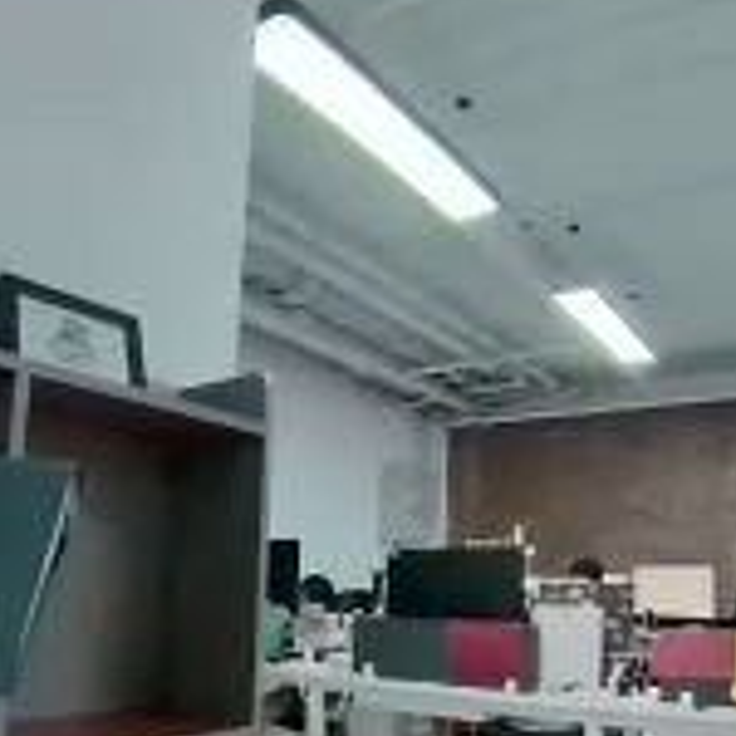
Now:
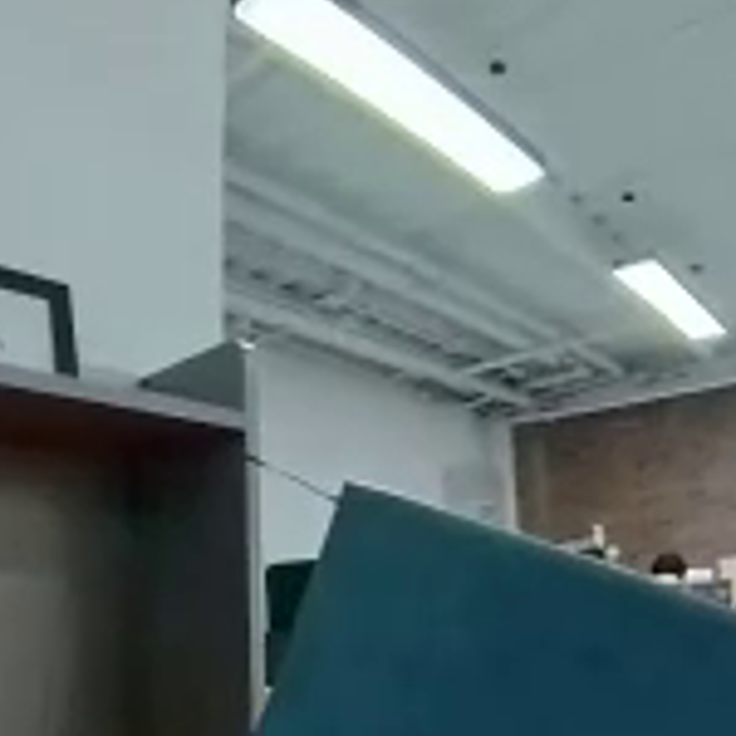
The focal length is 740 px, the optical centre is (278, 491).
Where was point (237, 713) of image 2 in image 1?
[247, 644]
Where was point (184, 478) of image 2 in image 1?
[212, 464]
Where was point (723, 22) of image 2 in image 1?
[674, 83]
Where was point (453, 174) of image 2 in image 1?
[414, 198]
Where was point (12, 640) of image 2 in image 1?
[88, 568]
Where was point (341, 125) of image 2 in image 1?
[316, 139]
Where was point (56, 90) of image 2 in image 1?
[131, 164]
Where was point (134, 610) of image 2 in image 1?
[169, 554]
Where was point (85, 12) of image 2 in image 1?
[153, 98]
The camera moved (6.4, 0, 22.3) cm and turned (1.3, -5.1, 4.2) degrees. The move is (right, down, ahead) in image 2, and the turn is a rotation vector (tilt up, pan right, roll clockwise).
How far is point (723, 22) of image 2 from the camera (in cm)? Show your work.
Match in image 1: (674, 83)
Lens distortion: too large to triangulate
Estimated depth ≈ 192.8 cm
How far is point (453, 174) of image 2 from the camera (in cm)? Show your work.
Match in image 1: (414, 198)
Lens distortion: too large to triangulate
Estimated depth ≈ 289.9 cm
